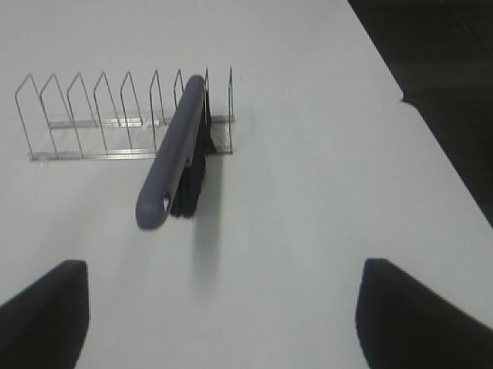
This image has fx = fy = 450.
**Question:** In which lateral direction, left or right, does the brush handle at pixel <178, 144> sit relative to the gripper?
**Answer:** left

